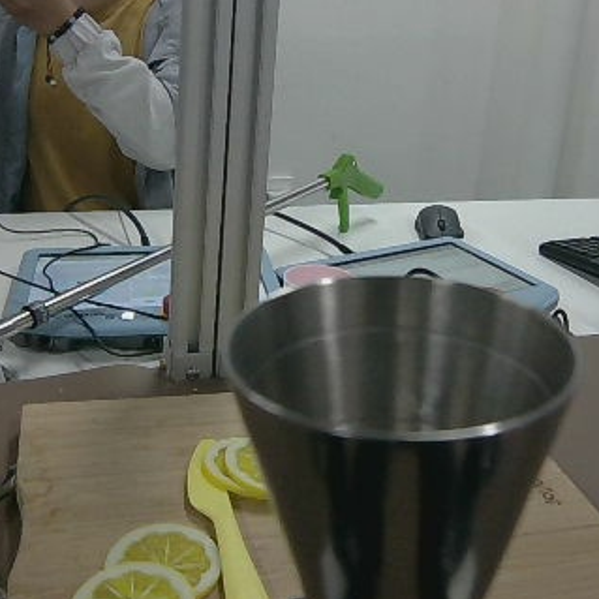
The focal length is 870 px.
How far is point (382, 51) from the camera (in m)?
2.75
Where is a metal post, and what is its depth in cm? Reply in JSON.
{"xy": [228, 44], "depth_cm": 58.1}
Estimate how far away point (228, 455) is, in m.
0.51
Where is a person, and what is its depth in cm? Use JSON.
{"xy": [74, 44], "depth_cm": 116.8}
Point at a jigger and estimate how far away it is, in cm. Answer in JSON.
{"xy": [402, 447], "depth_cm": 12.2}
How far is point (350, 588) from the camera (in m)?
0.13
